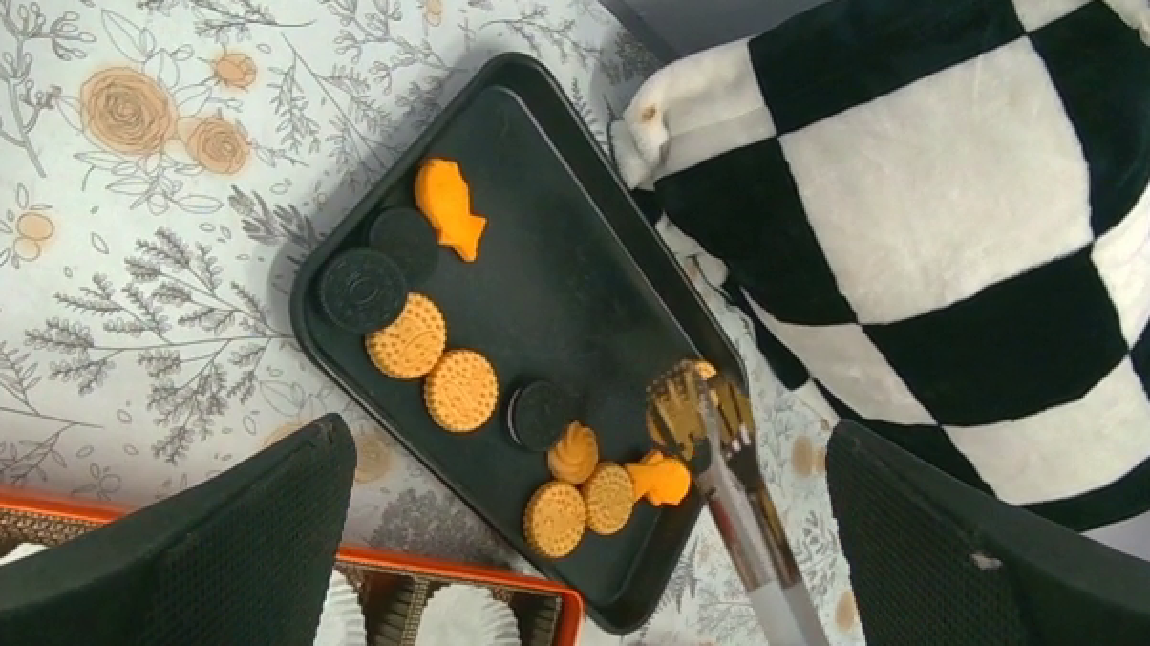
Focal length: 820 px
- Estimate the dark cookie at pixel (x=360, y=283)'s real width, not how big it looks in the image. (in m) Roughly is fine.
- ~0.04 meters
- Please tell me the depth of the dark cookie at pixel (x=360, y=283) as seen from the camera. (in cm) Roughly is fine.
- ~42 centimeters
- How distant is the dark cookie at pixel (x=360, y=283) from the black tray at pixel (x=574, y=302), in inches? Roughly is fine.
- ~7 inches
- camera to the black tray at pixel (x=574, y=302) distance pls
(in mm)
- ~560 millimeters
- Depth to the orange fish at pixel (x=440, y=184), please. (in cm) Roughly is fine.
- ~47 centimeters
